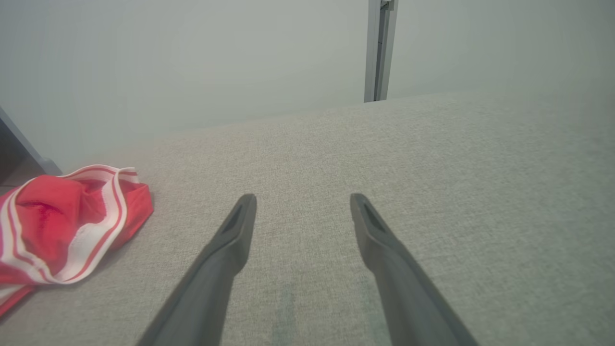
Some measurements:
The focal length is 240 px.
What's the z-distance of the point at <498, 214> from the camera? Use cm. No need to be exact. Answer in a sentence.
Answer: The estimated depth of the point at <498, 214> from the camera is 16cm.
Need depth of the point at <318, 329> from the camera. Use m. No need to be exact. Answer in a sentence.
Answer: The point at <318, 329> sits 0.12m from the camera.
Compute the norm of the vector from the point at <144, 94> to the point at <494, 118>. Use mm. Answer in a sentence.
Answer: A string stretched from the point at <144, 94> to the point at <494, 118> would measure 705mm.
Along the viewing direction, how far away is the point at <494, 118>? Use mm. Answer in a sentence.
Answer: Along the camera's viewing axis, the point at <494, 118> is 275mm out.
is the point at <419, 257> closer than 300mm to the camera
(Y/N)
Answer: Y
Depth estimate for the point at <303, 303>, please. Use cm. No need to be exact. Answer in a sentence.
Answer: The camera sees the point at <303, 303> at a depth of 13cm.
